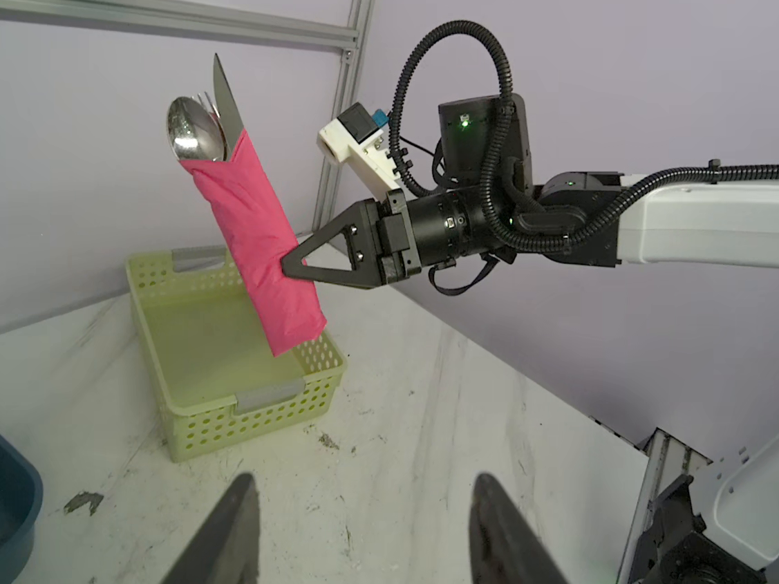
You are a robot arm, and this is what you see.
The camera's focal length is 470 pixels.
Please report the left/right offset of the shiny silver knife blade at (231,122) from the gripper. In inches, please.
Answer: left 4.3 in
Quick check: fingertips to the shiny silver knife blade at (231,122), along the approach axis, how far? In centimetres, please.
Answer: 32.8 cm
